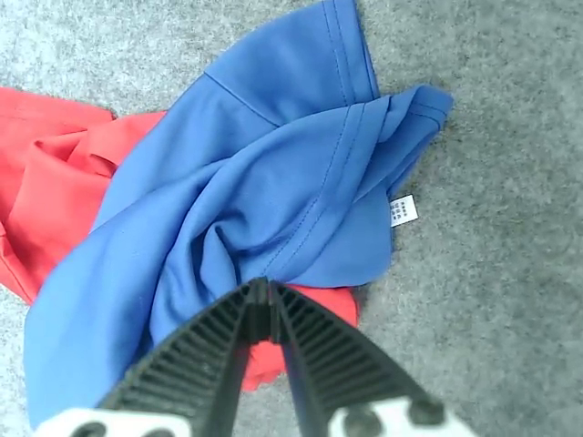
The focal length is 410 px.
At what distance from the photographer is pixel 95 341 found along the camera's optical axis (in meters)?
0.189

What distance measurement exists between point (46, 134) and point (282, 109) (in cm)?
14.6

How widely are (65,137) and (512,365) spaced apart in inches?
11.94

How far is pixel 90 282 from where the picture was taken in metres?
0.198

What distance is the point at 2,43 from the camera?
0.251 metres

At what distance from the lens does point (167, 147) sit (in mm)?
215

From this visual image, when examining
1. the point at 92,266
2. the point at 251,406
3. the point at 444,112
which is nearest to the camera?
the point at 92,266

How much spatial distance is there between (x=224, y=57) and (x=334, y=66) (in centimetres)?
6.2

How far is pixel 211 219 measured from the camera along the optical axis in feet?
0.653

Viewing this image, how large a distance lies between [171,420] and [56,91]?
245mm

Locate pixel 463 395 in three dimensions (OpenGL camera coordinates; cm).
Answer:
(10.9, -11.1, -26.1)

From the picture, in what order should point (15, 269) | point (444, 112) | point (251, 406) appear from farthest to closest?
point (251, 406) → point (15, 269) → point (444, 112)

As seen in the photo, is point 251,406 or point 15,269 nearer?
point 15,269

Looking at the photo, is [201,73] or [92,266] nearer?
[92,266]

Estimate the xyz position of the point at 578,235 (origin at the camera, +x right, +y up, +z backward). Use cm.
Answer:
(17.2, -1.0, -24.5)

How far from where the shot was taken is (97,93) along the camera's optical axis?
0.823ft

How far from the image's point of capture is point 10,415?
0.280m

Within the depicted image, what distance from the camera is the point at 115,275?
0.189 meters

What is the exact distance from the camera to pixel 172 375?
8.6cm

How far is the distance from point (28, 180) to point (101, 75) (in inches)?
2.97

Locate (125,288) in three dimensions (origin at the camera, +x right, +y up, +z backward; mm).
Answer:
(-75, -32, -189)

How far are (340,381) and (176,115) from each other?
17.8 centimetres

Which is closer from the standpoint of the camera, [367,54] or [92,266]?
[92,266]
